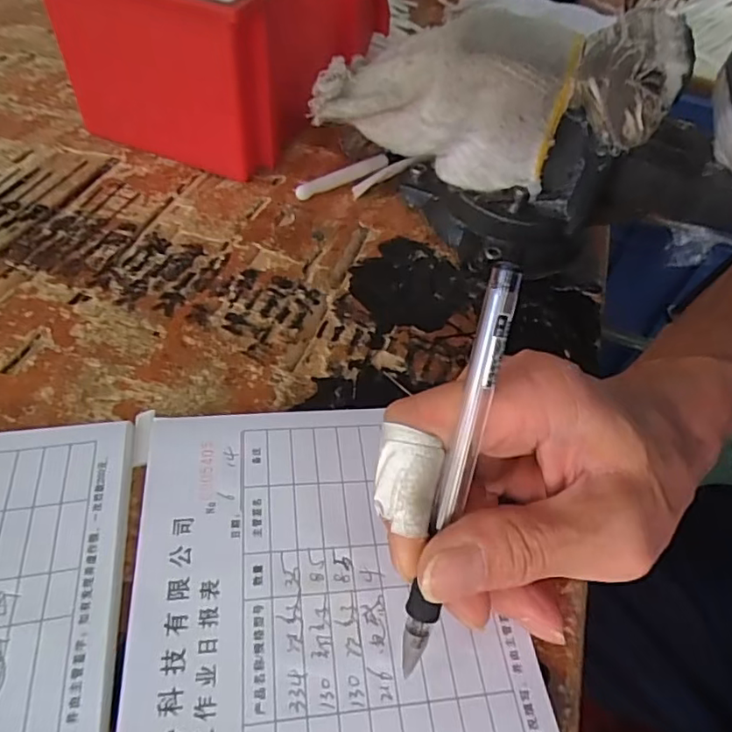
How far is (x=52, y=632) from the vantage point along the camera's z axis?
0.196 metres

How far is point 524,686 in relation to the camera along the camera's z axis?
0.205m

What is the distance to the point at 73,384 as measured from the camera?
26.7 cm

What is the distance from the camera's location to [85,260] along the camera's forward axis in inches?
12.56

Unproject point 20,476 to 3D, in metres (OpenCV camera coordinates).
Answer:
(-0.138, 0.044, 0.229)

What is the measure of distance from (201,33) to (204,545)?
26.2 centimetres

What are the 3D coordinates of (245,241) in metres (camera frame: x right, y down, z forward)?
(-0.074, -0.076, 0.342)

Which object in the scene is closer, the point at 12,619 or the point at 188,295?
the point at 12,619

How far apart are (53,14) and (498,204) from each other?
0.976 ft

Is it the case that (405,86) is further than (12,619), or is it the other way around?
(405,86)

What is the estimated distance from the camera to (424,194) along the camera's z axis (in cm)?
37.6

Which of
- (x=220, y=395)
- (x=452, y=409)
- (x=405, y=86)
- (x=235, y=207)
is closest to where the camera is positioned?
(x=452, y=409)

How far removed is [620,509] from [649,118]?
18.8 centimetres

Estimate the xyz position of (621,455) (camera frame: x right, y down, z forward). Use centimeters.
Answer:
(8.2, 2.8, 18.8)

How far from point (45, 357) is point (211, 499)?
121 mm

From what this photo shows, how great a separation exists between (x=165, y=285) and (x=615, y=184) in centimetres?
26.2

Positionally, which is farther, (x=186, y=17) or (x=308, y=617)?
(x=186, y=17)

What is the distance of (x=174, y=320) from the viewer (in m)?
0.296

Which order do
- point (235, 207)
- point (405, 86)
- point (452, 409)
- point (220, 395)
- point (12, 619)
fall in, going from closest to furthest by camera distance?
point (452, 409) < point (12, 619) < point (220, 395) < point (405, 86) < point (235, 207)

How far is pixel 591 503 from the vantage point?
0.602ft

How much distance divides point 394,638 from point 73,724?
10.4 cm

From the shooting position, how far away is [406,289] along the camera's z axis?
1.088 ft

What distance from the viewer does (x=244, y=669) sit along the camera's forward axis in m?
0.195
